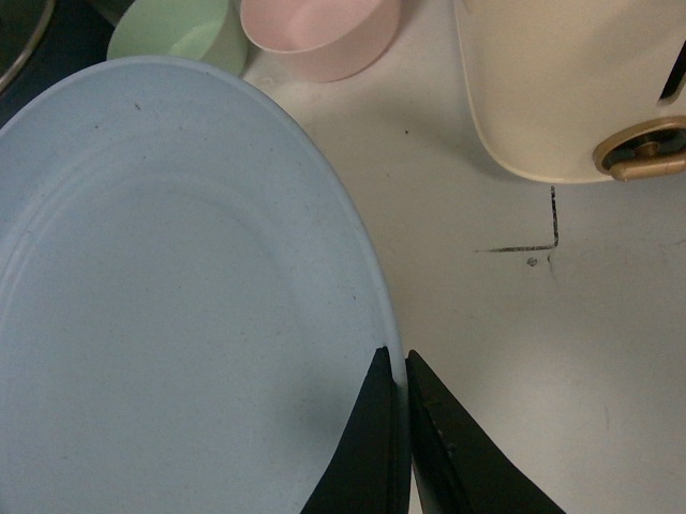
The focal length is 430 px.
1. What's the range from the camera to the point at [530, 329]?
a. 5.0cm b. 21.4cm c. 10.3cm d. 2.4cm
b
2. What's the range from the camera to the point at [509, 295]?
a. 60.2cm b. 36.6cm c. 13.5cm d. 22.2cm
d
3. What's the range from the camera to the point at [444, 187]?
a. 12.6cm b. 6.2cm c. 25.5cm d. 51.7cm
c
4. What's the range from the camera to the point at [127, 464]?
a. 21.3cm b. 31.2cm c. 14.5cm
c
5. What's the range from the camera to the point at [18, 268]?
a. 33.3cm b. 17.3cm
b
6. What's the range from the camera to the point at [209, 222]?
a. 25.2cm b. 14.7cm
b
